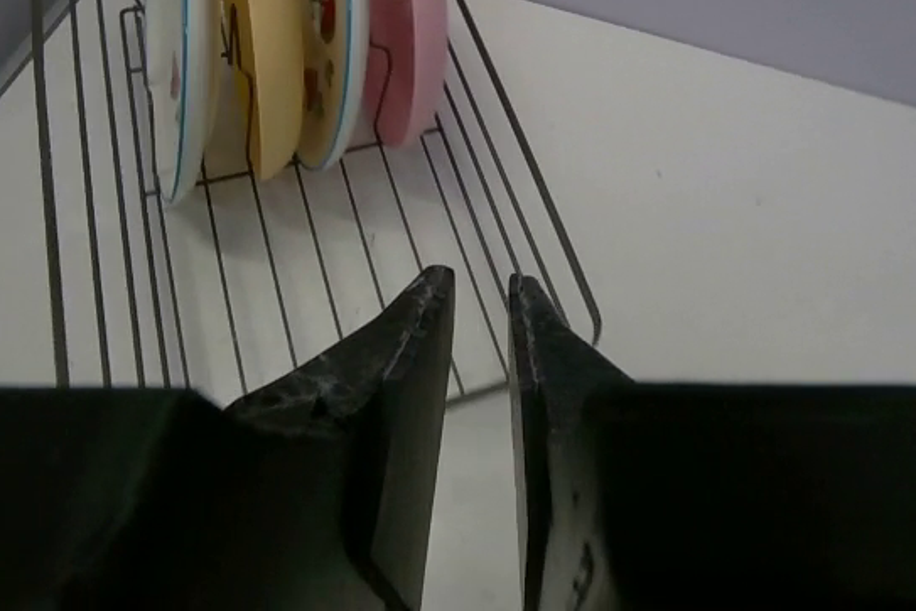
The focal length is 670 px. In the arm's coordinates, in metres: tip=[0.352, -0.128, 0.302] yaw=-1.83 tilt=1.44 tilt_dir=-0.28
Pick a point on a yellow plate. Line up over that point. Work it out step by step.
Yellow plate: at (262, 4)
Going straight down, the gripper lands at: (416, 491)
Offset right in the image ≈ -0.095 m
Offset up in the image ≈ 0.175 m
Image right, in the arm's axes = (cos(yaw), sin(yaw)) = (cos(-1.83), sin(-1.83)) = (-0.256, -0.967)
Image up, in the arm's axes = (-sin(yaw), cos(yaw)) = (0.967, -0.256)
Move = offset right × image right + offset up × image up = -0.095 × (-0.256, -0.967) + 0.175 × (0.967, -0.256) = (0.194, 0.047) m
Target = tip + move = (0.352, -0.128) + (0.194, 0.047) = (0.546, -0.081) m
Distance to move = √(0.194² + 0.047²) = 0.200 m
Lined up before moving (within 0.02 m)? 0.200 ≥ 0.02, so no
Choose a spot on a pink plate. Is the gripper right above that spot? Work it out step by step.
Pink plate: at (409, 4)
Going straight down, the gripper lands at: (416, 491)
Offset right in the image ≈ -0.030 m
Offset up in the image ≈ 0.212 m
Image right, in the arm's axes = (cos(yaw), sin(yaw)) = (cos(-1.83), sin(-1.83)) = (-0.256, -0.967)
Image up, in the arm's axes = (-sin(yaw), cos(yaw)) = (0.967, -0.256)
Move = offset right × image right + offset up × image up = -0.030 × (-0.256, -0.967) + 0.212 × (0.967, -0.256) = (0.213, -0.025) m
Target = tip + move = (0.352, -0.128) + (0.213, -0.025) = (0.565, -0.153) m
Distance to move = √(0.213² + (-0.025)²) = 0.214 m
Lined up (within 0.02 m)? 0.214 ≥ 0.02, so no
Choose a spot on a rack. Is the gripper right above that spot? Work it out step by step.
Rack: at (218, 291)
Going straight down, the gripper lands at: (416, 491)
Offset right in the image ≈ -0.138 m
Offset up in the image ≈ 0.116 m
Image right, in the arm's axes = (cos(yaw), sin(yaw)) = (cos(-1.83), sin(-1.83)) = (-0.256, -0.967)
Image up, in the arm's axes = (-sin(yaw), cos(yaw)) = (0.967, -0.256)
Move = offset right × image right + offset up × image up = -0.138 × (-0.256, -0.967) + 0.116 × (0.967, -0.256) = (0.148, 0.104) m
Target = tip + move = (0.352, -0.128) + (0.148, 0.104) = (0.500, -0.024) m
Distance to move = √(0.148² + 0.104²) = 0.181 m
Lined up (within 0.02 m)? 0.181 ≥ 0.02, so no
